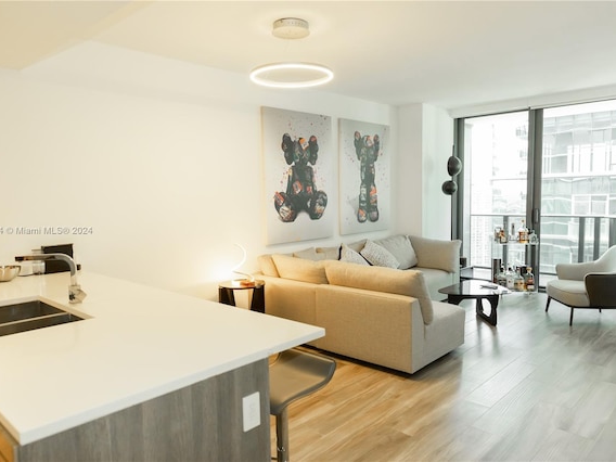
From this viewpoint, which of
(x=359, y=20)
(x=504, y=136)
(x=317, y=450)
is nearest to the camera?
(x=317, y=450)

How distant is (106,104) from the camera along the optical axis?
11.3 ft

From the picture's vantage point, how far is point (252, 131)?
453 centimetres

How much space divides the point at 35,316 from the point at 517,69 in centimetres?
464

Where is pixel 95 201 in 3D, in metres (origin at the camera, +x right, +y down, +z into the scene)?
(-1.59, -0.22, 3.41)

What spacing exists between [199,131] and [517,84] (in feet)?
11.9

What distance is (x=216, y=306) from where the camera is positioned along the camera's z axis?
6.99 ft

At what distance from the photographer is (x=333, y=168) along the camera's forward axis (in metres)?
5.46

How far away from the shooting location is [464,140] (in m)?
7.08

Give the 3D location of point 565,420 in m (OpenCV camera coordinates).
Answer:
(1.55, 1.14, 2.79)

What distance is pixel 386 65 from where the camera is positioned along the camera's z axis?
4.30 m

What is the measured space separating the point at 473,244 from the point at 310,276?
4159 millimetres

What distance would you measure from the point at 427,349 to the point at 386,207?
3.09 metres

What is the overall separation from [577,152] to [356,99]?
2.99 meters

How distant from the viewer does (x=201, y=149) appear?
4090 mm

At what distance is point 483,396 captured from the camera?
3132 mm

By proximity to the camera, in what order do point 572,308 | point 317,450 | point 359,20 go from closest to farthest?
point 317,450, point 359,20, point 572,308

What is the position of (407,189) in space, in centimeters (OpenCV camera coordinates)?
(140, -59, 647)

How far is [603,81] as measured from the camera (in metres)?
5.26

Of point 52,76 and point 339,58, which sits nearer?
point 52,76

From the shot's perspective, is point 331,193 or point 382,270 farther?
point 331,193

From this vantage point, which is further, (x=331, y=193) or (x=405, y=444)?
(x=331, y=193)

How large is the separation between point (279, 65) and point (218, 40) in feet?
2.29
